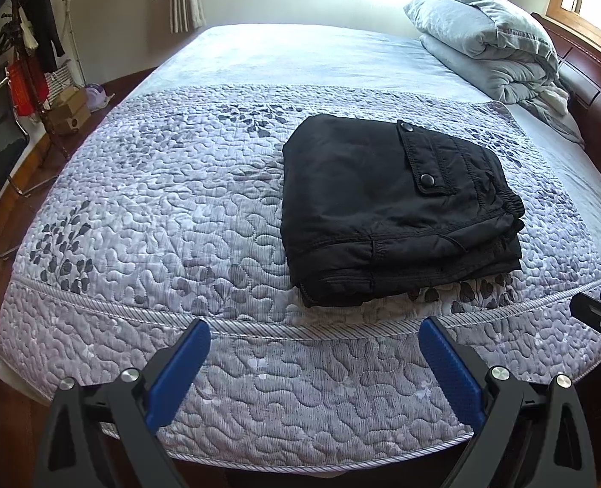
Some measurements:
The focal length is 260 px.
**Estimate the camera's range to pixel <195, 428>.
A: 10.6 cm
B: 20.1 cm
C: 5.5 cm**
B

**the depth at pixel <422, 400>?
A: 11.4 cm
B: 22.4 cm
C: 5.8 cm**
B

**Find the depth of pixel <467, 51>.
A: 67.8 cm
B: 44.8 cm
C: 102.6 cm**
A

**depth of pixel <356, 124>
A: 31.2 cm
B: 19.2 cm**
A

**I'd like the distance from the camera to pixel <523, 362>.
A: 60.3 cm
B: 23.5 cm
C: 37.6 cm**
B

